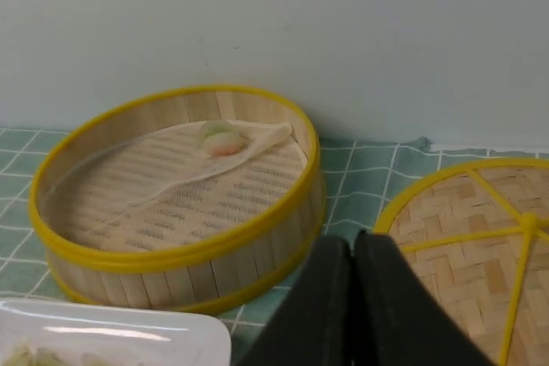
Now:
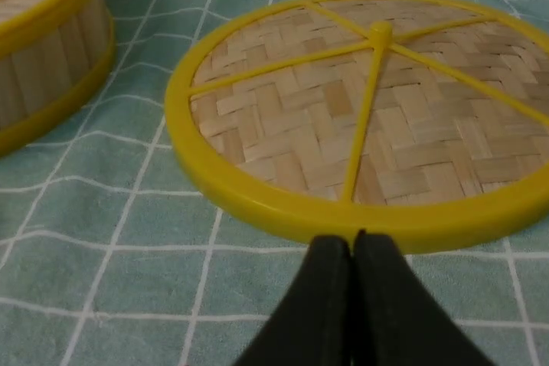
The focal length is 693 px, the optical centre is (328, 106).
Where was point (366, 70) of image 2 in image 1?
[517, 252]
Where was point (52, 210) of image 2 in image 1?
hidden
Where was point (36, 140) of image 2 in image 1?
[279, 283]
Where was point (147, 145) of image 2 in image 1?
hidden
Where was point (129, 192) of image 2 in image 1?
hidden
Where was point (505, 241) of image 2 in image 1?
out of view
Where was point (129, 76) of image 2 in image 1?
[338, 231]
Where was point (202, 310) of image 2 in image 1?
out of view
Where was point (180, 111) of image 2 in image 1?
hidden
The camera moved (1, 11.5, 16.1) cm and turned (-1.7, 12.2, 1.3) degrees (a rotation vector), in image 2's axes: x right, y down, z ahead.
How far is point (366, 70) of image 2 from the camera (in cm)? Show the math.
Same point in image 1: (517, 252)
Lens distortion: small
With the camera's turn undone = (517, 252) rotated by (1.7, -12.2, -1.3) degrees = (367, 223)
Disparity in y = 223 - 70 = 153 px
Pixels from centre = 223 - 106 = 117 px
Depth = (focal length · move down - pixels from centre · move ahead) / disparity = (693 · 11.5 - 117 · 16.1) / 153 = (7969.5 - 1883.7) / 153 = 6085.8 / 153 = 39.8 cm
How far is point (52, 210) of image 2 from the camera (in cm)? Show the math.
Same point in image 1: hidden, so can't triangulate
Estimated depth ≈ 35.4 cm
